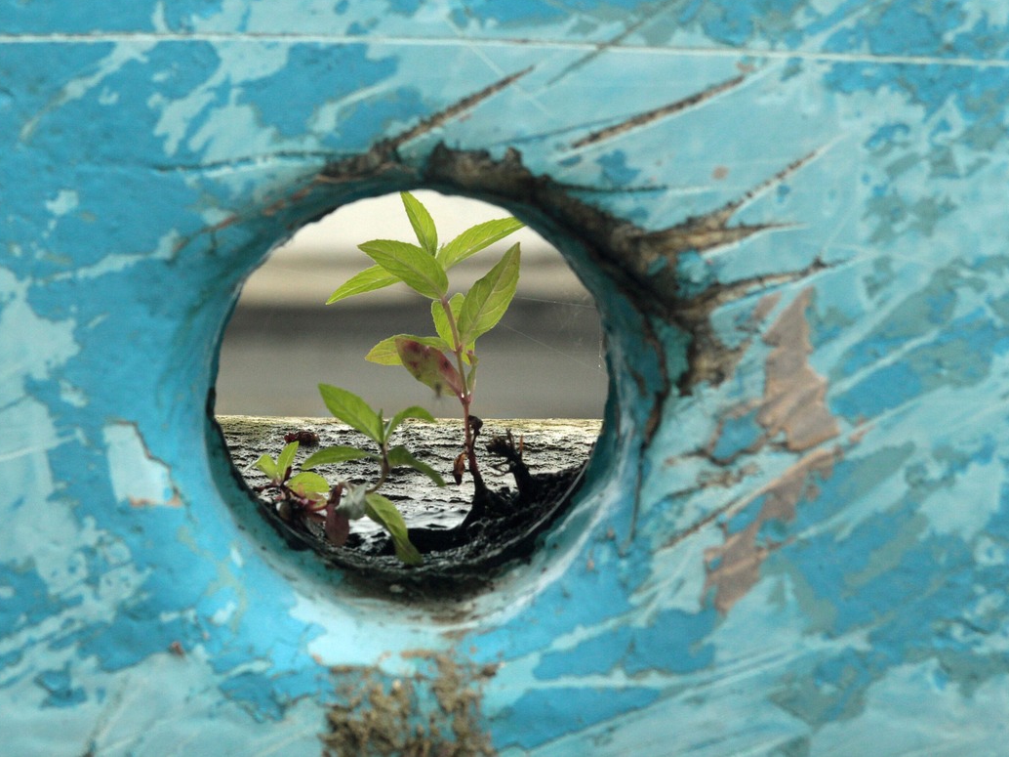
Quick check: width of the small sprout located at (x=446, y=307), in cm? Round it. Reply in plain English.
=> The real width of the small sprout located at (x=446, y=307) is roughly 4 cm.
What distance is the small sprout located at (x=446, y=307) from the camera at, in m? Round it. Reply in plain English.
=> The camera is separated from the small sprout located at (x=446, y=307) by 0.34 m.
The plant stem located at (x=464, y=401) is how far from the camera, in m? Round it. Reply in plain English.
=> The distance between the lens and the plant stem located at (x=464, y=401) is 0.36 m.
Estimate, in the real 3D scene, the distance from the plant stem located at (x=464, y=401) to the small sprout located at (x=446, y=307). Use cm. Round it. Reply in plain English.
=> Measured in 3D, the distance from the plant stem located at (x=464, y=401) to the small sprout located at (x=446, y=307) is 3 cm.
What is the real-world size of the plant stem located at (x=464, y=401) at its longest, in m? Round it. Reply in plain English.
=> The maximum extent of the plant stem located at (x=464, y=401) is roughly 0.05 m.
